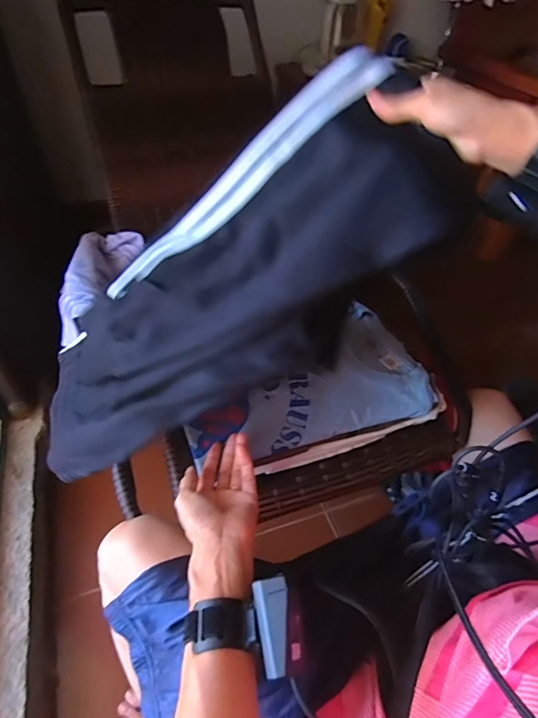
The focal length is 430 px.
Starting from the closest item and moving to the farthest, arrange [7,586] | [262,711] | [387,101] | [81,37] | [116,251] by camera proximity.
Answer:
[262,711] < [387,101] < [7,586] < [116,251] < [81,37]

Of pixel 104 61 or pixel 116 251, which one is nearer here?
pixel 116 251

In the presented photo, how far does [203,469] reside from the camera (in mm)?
515

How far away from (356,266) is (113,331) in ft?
0.883

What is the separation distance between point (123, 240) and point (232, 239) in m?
0.542

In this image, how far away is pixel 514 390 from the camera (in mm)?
1196

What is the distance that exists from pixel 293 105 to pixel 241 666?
0.524 metres

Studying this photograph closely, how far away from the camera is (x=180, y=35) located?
1.079 metres

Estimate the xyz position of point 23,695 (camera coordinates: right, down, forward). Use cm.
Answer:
(-37.2, 51.0, 65.0)

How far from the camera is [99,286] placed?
0.775 meters

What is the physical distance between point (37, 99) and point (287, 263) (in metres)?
1.474

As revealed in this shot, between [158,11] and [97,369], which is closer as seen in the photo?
[97,369]

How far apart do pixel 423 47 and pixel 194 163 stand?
64.65 inches

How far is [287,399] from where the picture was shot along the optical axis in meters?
0.585

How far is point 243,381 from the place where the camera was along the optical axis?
1.383ft

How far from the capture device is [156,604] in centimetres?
43.5

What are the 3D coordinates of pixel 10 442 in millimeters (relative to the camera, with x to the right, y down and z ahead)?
(-595, 193, 987)

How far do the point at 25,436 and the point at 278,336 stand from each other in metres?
0.847

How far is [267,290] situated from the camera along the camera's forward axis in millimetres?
412

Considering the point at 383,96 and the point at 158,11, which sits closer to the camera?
the point at 383,96

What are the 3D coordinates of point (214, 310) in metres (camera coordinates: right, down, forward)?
(-0.055, -0.048, 0.431)

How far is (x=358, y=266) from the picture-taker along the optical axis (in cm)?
38.8

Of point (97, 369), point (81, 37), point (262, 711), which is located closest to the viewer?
point (262, 711)
